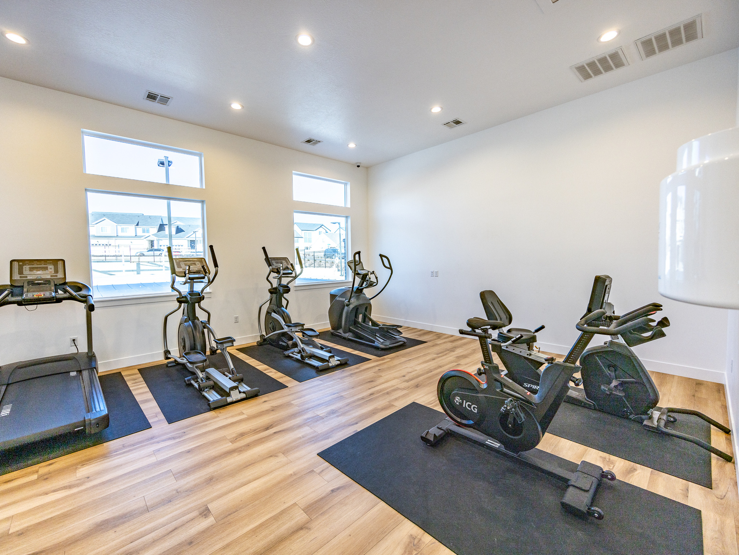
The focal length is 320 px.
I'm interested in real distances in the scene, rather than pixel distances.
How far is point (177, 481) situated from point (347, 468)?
43.8 inches

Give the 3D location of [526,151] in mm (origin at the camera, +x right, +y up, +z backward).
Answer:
(2320, 1872, -4915)

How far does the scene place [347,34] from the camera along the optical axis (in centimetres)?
296

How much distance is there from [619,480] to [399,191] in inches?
221

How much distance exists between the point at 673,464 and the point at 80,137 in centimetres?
655

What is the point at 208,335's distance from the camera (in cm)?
495

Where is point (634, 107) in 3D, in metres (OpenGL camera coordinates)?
(3.15, 2.02, -3.99)

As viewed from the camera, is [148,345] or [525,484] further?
[148,345]

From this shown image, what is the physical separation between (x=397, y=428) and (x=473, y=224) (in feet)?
12.8

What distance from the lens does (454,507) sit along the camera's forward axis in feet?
6.16

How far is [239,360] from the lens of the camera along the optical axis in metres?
4.48

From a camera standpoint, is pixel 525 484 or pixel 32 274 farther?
pixel 32 274

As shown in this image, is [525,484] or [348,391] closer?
[525,484]

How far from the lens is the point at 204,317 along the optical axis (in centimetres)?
486

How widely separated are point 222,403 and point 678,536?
3.31 metres

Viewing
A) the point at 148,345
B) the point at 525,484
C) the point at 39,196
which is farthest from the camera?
the point at 148,345

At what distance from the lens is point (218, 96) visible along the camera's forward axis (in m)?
3.93

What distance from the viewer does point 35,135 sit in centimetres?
357

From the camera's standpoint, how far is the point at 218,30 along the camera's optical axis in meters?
2.83

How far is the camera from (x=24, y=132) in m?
3.51

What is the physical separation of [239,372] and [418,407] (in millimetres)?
2234

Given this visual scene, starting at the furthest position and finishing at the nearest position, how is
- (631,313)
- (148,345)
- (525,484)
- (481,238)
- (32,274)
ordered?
(481,238), (148,345), (32,274), (631,313), (525,484)

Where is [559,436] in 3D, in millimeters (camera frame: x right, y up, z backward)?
(1512, -1274, -2650)
